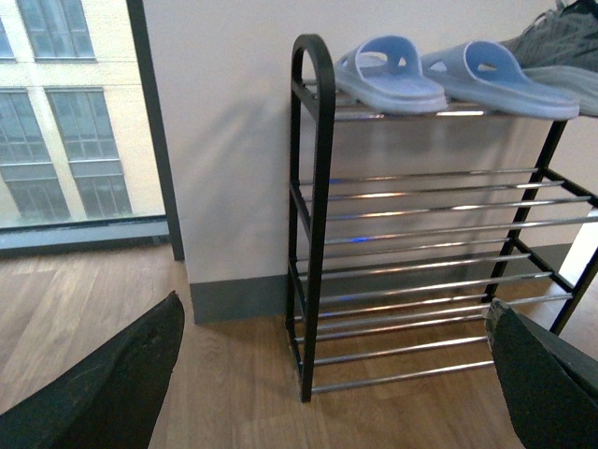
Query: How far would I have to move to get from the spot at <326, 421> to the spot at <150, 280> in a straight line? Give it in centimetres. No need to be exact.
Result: Around 55 cm
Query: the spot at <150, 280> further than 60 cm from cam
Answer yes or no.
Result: Yes
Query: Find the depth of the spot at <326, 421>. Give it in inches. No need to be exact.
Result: Around 24 in
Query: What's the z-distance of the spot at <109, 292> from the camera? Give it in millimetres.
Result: Around 886 mm
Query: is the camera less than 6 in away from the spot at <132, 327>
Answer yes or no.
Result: Yes
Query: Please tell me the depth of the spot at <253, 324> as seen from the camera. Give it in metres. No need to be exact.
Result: Around 0.79 m
